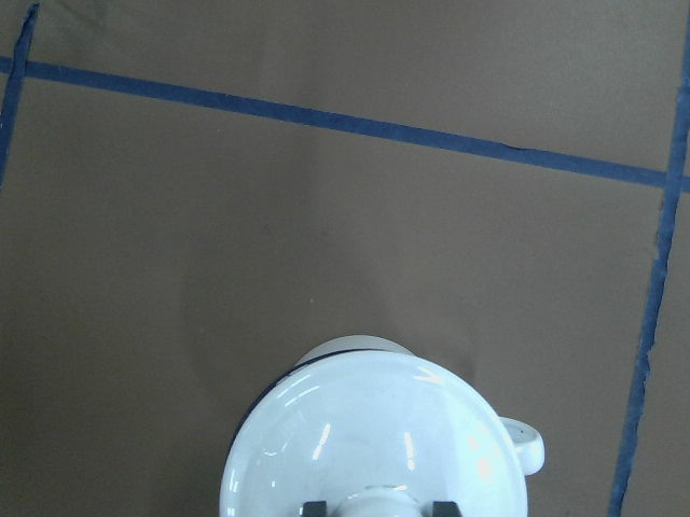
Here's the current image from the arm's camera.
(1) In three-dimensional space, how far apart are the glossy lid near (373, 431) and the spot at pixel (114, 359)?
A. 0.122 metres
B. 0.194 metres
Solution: B. 0.194 metres
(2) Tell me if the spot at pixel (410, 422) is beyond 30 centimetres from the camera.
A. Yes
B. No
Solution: B. No
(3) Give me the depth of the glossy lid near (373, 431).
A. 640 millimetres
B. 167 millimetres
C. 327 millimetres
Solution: B. 167 millimetres
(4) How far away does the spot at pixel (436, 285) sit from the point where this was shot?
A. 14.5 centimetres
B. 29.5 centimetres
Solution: B. 29.5 centimetres
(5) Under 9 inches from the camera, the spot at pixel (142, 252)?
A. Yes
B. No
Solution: B. No
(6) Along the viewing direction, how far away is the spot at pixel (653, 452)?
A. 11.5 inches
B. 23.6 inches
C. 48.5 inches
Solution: A. 11.5 inches
